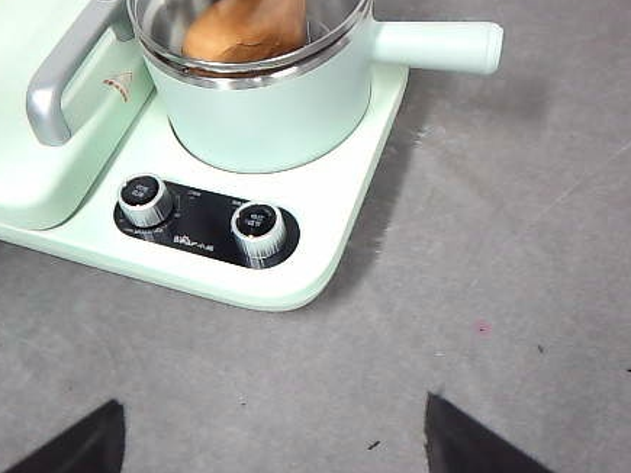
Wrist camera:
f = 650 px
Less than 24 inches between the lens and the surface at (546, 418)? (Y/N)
Y

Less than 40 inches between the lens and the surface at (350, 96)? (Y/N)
Y

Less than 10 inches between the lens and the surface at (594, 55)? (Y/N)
N

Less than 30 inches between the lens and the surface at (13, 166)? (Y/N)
Y

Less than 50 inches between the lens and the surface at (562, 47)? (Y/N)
Y

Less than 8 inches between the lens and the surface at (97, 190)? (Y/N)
N

